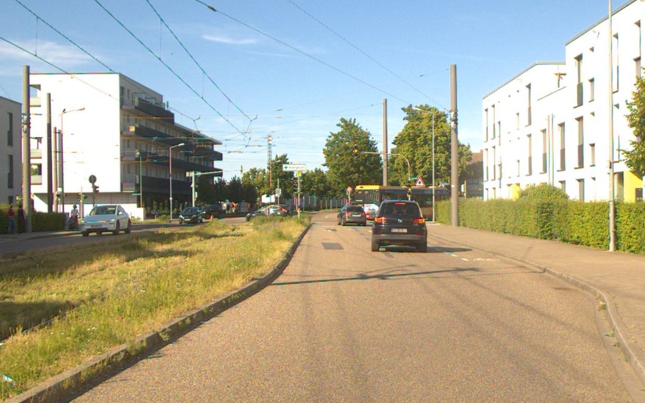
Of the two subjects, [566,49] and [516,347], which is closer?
[516,347]

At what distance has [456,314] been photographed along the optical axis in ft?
38.5

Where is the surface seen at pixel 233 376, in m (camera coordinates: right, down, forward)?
(-0.77, 1.46, 7.40)

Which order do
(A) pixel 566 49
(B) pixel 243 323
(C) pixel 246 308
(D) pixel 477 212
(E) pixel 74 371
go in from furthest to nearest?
(D) pixel 477 212
(A) pixel 566 49
(C) pixel 246 308
(B) pixel 243 323
(E) pixel 74 371

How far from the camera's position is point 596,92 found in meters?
37.1

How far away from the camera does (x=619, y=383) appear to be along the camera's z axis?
23.6 feet

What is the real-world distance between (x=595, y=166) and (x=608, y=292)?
24951mm

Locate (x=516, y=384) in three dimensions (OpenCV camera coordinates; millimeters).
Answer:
(1674, 1505, 7113)

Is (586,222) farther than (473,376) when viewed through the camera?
Yes

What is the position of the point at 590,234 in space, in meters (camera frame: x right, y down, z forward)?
(8.97, 1.04, 27.39)

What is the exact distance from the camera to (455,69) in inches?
2106

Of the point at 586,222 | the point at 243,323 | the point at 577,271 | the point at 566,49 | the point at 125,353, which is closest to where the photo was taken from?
the point at 125,353

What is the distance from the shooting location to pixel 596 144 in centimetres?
3711

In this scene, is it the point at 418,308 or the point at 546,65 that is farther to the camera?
the point at 546,65

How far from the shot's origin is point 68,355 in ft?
27.2

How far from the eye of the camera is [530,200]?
117 feet

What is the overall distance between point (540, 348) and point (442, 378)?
2.04 meters

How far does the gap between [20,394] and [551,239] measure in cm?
2737

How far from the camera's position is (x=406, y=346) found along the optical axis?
9.08 metres

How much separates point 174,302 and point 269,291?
10.5ft

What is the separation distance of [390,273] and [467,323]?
7.46m

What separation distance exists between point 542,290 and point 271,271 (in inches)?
216

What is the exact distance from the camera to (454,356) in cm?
839
